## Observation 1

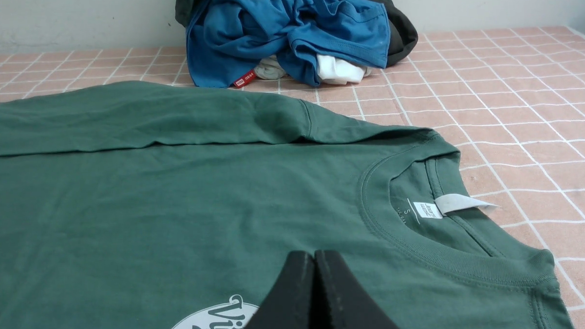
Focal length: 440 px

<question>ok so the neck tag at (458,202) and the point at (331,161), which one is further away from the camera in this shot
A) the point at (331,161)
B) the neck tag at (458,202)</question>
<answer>A</answer>
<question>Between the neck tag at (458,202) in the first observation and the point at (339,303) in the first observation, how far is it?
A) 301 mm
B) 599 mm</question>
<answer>A</answer>
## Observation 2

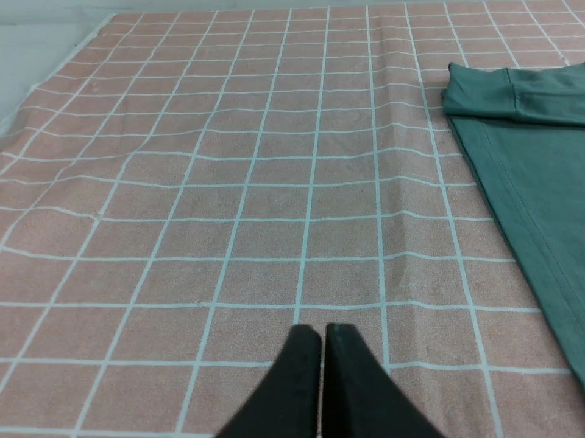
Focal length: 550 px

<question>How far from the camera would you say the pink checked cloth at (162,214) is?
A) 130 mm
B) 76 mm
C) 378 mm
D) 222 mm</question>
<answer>C</answer>
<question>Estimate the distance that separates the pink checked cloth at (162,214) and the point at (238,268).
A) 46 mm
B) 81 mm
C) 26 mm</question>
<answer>B</answer>
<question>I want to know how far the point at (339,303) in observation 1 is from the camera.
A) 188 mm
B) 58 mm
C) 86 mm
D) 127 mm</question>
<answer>C</answer>
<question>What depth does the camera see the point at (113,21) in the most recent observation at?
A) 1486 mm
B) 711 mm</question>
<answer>B</answer>
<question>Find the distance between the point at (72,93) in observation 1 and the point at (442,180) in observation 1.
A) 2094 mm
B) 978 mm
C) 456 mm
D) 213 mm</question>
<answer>C</answer>
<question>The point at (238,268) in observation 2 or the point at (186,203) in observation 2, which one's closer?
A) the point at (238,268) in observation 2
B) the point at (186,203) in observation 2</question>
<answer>A</answer>
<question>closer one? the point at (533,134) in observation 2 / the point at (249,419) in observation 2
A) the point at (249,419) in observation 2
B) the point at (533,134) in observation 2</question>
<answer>A</answer>
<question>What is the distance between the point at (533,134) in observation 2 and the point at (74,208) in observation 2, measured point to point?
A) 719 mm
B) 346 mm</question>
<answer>B</answer>
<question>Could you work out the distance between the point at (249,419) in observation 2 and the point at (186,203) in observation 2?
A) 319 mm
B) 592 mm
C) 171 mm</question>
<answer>A</answer>
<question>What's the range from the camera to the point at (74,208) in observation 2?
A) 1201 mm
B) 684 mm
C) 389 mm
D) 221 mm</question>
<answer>C</answer>
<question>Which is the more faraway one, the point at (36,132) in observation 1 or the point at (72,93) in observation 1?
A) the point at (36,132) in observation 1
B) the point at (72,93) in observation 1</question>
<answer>B</answer>
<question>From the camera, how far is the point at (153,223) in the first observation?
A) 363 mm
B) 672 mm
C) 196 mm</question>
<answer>A</answer>
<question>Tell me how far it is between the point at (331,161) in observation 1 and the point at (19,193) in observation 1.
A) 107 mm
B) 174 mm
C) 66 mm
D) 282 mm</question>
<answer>D</answer>
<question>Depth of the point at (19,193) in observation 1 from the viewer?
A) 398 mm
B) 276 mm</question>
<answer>A</answer>
